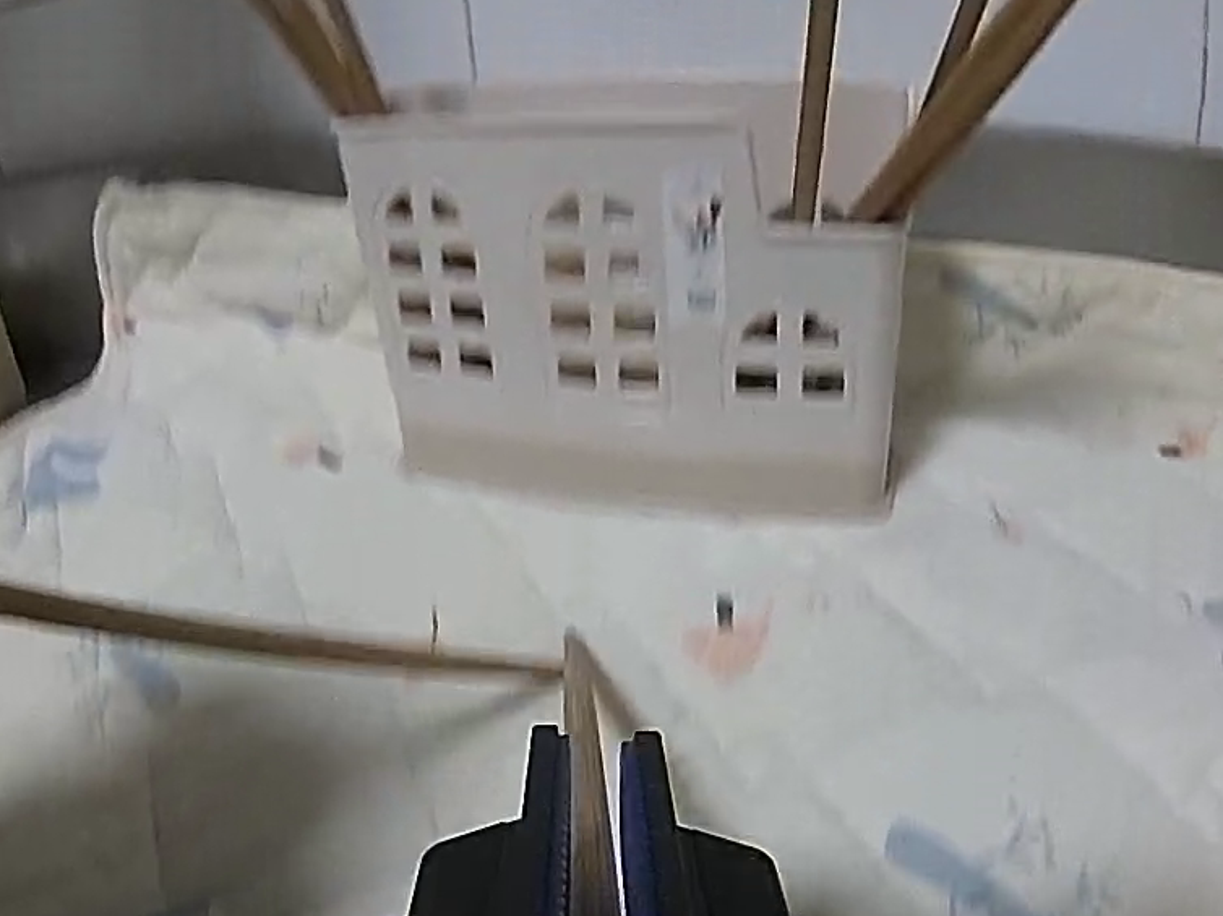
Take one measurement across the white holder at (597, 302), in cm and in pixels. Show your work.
True span ≈ 15.4 cm
Opposite edges: (623, 83), (623, 500)
Span in pixels = 500 − 83 = 417 px
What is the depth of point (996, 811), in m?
0.232
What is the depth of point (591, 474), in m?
0.362
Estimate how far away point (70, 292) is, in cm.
52.6
